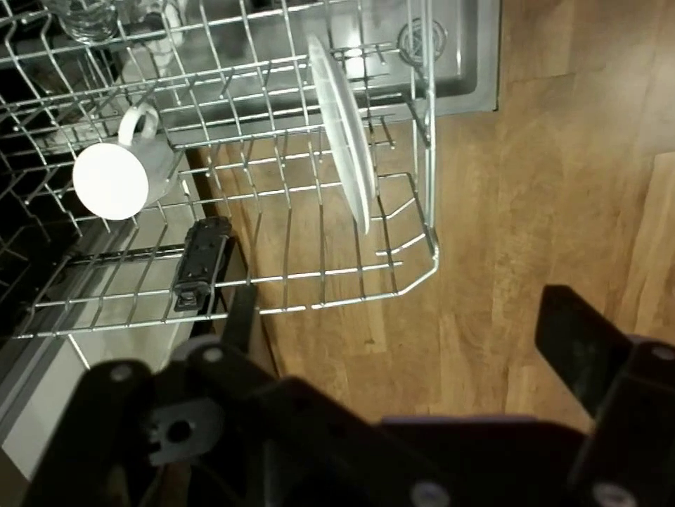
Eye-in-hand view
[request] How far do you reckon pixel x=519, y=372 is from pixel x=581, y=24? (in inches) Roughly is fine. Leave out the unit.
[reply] 40
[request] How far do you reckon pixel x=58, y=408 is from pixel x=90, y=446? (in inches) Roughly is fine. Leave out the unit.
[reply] 24
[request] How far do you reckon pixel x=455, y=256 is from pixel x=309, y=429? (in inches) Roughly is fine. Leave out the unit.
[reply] 54
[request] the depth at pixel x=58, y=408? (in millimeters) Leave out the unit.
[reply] 602
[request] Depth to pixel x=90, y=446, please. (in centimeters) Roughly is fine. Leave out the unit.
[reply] 8
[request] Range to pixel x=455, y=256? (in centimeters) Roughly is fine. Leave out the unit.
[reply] 142
